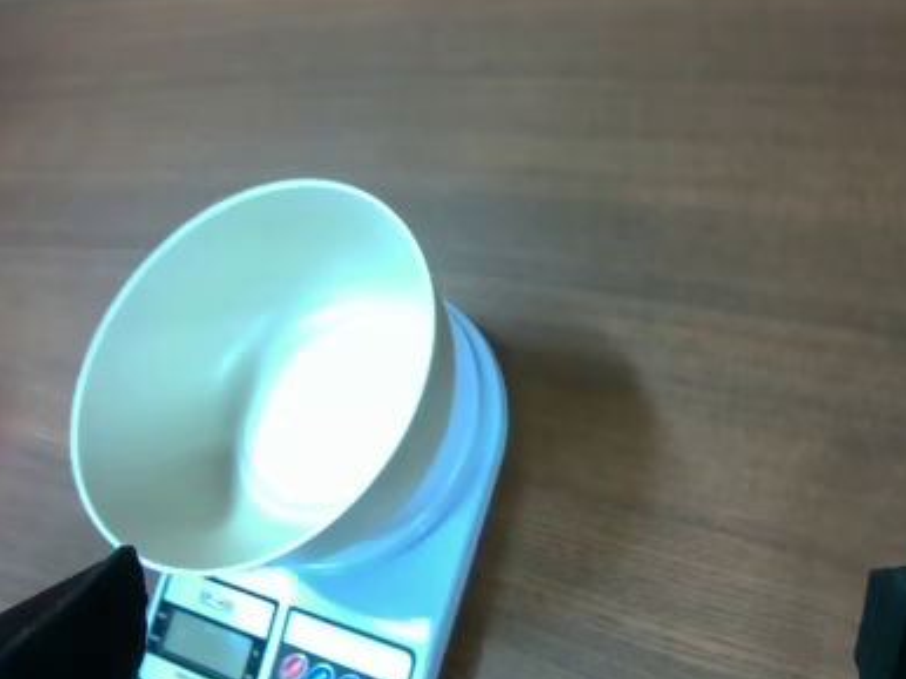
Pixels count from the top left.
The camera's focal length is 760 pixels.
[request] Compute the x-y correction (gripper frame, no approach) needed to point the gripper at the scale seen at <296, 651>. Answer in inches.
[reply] 3.8 inches to the left; 7.7 inches down
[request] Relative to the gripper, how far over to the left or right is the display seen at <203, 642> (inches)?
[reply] 5.7 inches to the left
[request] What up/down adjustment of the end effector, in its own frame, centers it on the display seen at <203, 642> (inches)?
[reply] 8.1 inches down
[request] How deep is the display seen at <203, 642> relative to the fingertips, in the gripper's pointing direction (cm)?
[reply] 18.2 centimetres
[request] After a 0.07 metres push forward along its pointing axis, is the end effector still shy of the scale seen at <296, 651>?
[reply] yes
